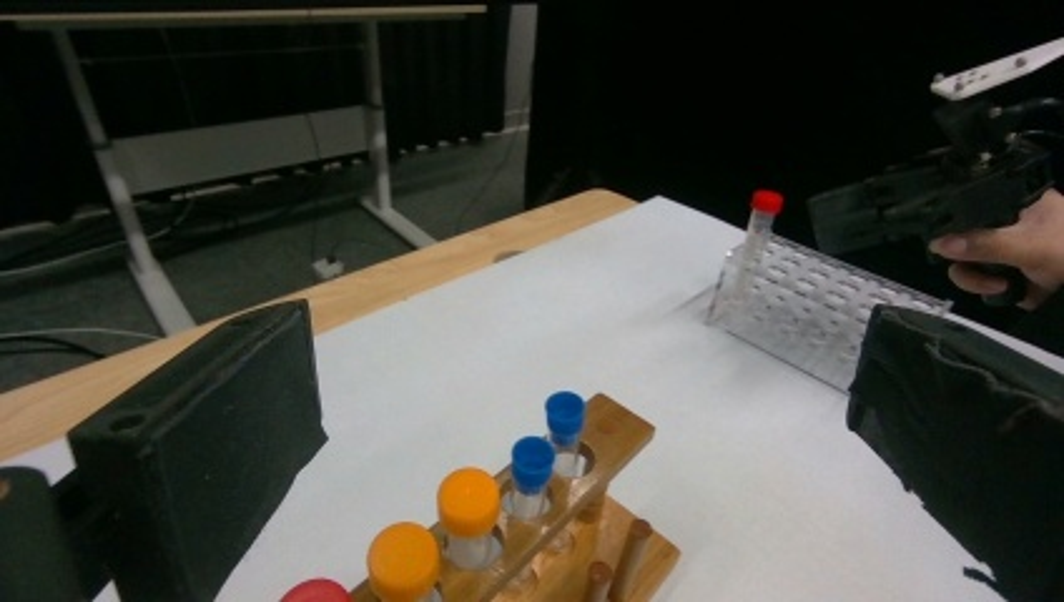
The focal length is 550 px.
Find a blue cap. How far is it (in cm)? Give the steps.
Position in the image: (533, 450)
Endpoints: (533, 437), (533, 490)
Span in the image = 490 − 437 = 53 px
Physical span ≈ 1.9 cm
Distance from the camera = focal length × physical span ÷ span in the image = 550 × 1.9 ÷ 53 = 19.7 cm
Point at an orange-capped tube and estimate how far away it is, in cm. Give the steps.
Position in the image: (405, 548)
Endpoints: (367, 561), (440, 561)
Span in the image = 440 − 367 = 73 px
Physical span ≈ 2.1 cm
Distance from the camera = focal length × physical span ÷ span in the image = 550 × 2.1 ÷ 73 = 15.8 cm
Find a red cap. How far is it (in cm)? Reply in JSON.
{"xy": [766, 201], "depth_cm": 42.1}
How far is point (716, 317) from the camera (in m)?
0.48
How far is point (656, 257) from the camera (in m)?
0.59
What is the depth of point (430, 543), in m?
0.17
